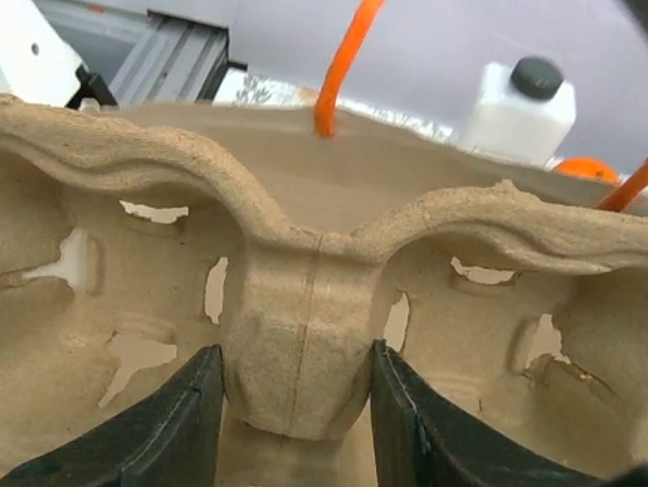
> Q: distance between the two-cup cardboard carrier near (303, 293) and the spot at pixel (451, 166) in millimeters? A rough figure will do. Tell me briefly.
It comes to 71 mm.
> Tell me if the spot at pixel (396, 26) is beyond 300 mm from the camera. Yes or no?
yes
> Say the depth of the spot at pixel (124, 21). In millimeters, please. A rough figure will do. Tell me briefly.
The camera is 690 mm from the spot at pixel (124, 21).
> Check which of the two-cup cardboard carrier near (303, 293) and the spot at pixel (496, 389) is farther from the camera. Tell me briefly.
The farther one is the spot at pixel (496, 389).
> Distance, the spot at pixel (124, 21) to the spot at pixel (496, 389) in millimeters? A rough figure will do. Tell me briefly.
Straight line: 657 mm.
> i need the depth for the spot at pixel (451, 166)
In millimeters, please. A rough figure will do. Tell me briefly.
It's roughly 181 mm from the lens.
